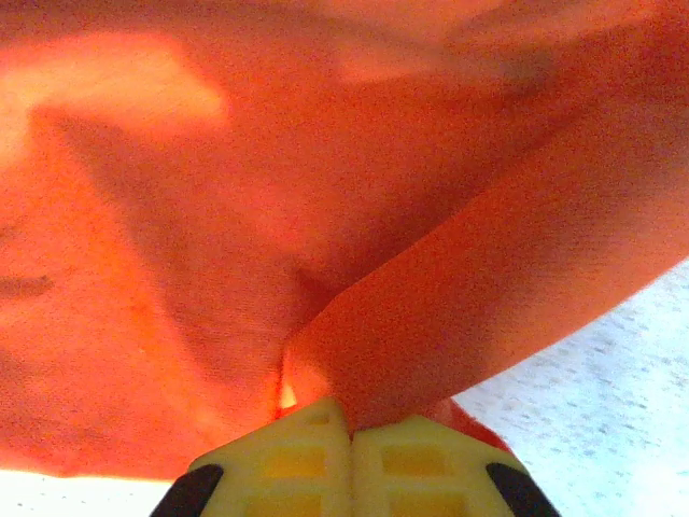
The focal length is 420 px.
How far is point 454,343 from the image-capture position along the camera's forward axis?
100 mm

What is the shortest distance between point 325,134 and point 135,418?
0.147m

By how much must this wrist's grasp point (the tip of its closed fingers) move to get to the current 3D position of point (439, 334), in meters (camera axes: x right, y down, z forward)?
(0.021, -0.018, 0.007)

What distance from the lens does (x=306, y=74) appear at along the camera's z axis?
165 millimetres

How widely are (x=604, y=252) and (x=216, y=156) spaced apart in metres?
0.141

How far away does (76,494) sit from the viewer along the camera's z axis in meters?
0.189

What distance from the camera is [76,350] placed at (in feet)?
0.584

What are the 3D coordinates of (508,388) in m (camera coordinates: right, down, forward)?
(0.076, 0.059, 0.197)

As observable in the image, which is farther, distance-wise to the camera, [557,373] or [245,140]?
[557,373]

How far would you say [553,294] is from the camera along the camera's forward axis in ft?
0.345

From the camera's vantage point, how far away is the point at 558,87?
16.8 centimetres

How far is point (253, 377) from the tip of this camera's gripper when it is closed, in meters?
0.098

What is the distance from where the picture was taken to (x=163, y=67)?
16.1cm

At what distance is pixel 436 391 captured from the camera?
0.095m

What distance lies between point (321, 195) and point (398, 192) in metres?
0.032

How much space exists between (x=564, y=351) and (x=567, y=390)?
20 mm

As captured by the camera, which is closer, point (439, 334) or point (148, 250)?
point (439, 334)

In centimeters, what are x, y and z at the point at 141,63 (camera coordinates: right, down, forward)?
(-7.9, -7.7, 16.0)

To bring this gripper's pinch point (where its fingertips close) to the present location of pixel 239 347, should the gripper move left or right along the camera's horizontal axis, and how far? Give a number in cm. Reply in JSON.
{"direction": "left", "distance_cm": 4.7}

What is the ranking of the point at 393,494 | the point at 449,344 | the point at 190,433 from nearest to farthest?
the point at 393,494, the point at 449,344, the point at 190,433

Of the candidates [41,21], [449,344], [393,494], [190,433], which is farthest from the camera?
[190,433]

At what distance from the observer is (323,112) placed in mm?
170

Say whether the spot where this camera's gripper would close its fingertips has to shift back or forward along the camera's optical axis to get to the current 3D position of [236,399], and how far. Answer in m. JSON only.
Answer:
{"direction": "forward", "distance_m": 0.087}

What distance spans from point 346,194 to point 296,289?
0.148 ft

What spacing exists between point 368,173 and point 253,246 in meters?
0.057

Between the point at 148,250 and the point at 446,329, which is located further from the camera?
the point at 148,250

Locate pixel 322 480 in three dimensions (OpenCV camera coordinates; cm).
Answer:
(-0.3, 3.2, 6.1)
